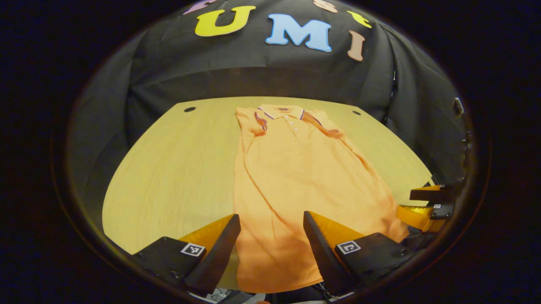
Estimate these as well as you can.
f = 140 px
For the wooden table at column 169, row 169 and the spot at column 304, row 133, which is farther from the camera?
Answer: the spot at column 304, row 133
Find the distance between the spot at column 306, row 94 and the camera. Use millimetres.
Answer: about 705 mm
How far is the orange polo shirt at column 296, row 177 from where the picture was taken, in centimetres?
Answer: about 26.1 cm
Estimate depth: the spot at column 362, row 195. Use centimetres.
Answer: about 22.7 cm
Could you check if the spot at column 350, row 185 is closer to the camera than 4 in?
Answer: no
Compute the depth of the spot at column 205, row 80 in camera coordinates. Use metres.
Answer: about 0.588 m
